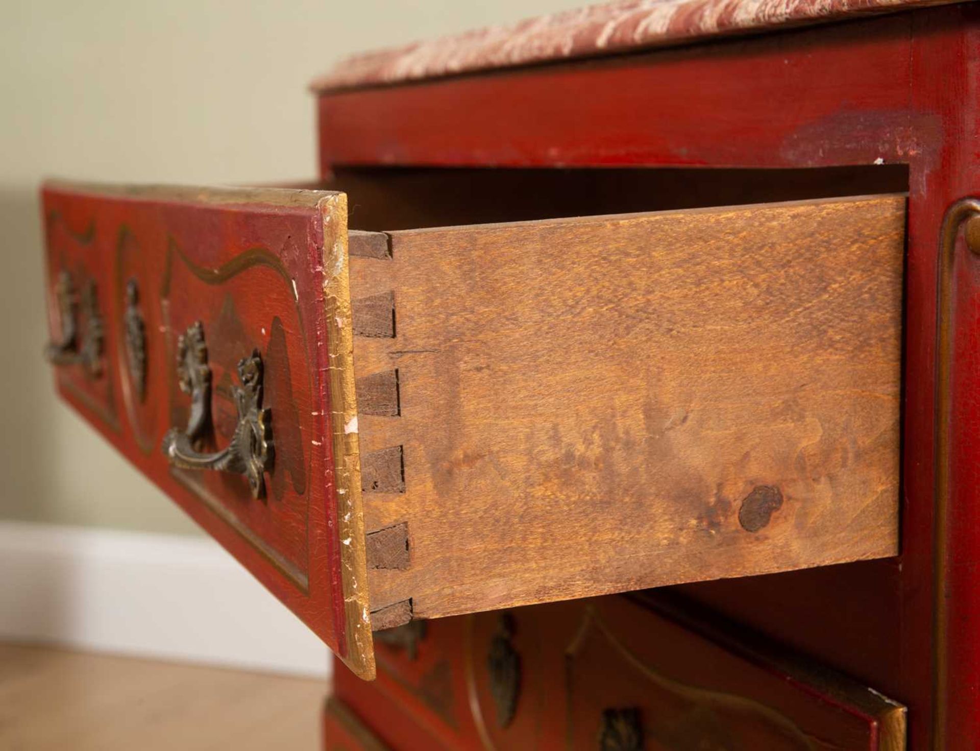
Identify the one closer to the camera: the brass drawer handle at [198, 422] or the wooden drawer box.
the wooden drawer box
